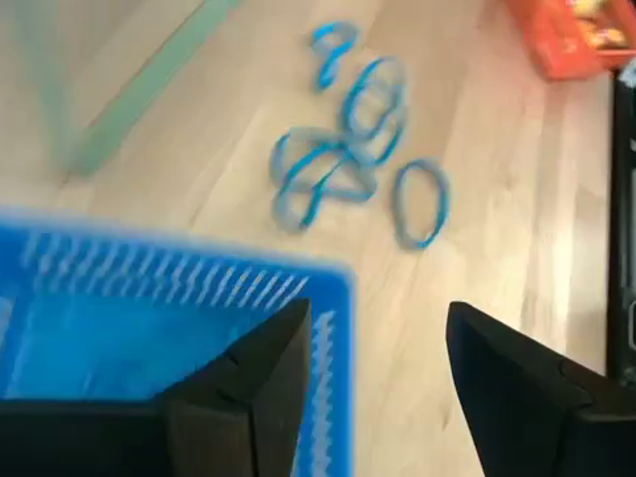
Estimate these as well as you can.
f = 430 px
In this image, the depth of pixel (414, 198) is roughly 312 mm.
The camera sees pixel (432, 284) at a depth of 294 mm.
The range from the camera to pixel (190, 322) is 225 mm.
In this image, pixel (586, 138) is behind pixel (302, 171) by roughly 143 mm.
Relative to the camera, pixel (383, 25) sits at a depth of 362 mm.
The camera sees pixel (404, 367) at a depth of 271 mm.
